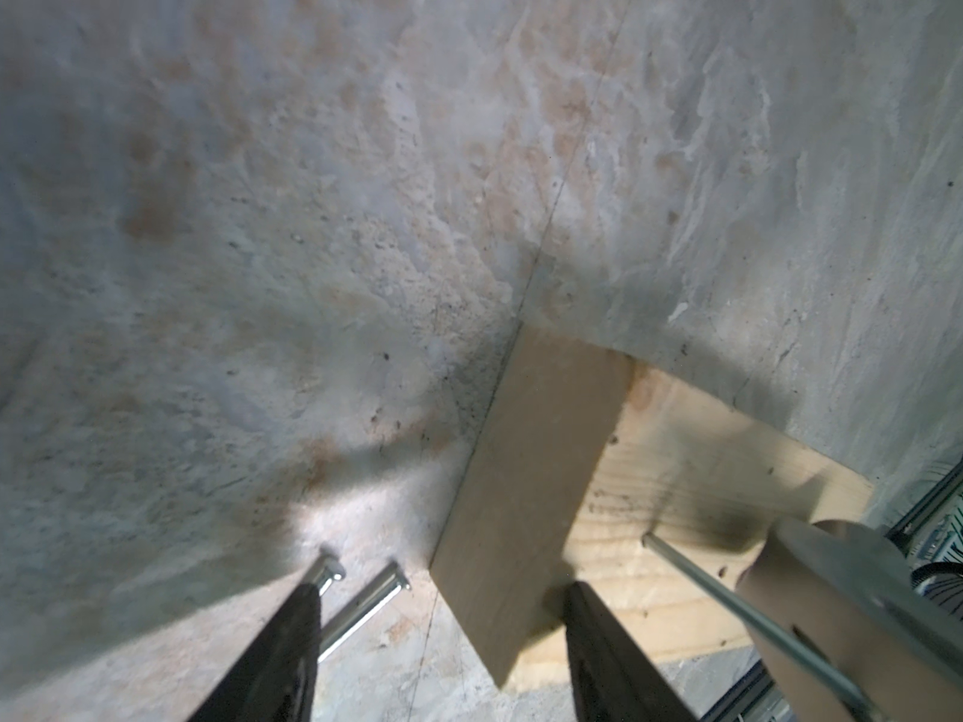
Is the gripper pointing at the nail at 701,576 tightly enough, meaning within 4 centimeters? Reply YES or NO.
Answer: NO
what depth is the nail at 701,576 at
Answer: 10.0 centimeters
